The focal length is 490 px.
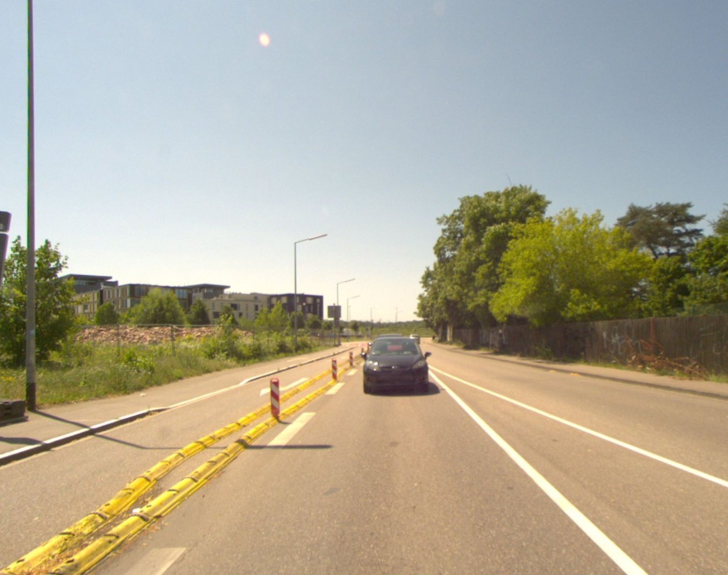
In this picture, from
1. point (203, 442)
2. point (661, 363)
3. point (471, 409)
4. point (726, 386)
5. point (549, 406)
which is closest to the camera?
point (203, 442)

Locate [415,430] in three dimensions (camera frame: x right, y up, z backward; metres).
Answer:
(0.88, -2.40, -7.88)

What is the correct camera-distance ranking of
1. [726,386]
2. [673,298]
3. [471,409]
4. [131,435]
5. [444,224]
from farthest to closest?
[673,298] > [444,224] > [726,386] > [471,409] > [131,435]

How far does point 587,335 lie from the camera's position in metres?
22.8

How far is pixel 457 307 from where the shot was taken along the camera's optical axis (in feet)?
145

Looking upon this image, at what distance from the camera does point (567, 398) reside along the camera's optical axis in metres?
11.8

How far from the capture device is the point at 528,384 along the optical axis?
15.1 metres

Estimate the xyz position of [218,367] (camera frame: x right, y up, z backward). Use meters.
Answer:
(-5.88, -3.35, -20.27)

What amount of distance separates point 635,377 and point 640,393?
4.03 metres

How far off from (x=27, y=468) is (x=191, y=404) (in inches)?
221

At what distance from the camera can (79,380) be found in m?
15.7

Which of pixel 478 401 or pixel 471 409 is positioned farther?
pixel 478 401

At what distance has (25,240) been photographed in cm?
1003

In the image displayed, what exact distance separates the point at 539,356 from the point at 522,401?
18150 mm

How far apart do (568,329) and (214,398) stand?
18.9 meters

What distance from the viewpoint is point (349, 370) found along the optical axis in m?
21.5

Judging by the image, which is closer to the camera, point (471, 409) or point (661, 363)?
point (471, 409)

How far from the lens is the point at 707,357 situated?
14.7 metres

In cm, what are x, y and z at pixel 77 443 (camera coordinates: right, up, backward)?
(-438, -243, -763)

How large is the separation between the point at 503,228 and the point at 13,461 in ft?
100

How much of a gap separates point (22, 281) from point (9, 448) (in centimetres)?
387

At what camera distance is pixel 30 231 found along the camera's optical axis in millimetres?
10107

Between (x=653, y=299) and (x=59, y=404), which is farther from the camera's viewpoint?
(x=653, y=299)
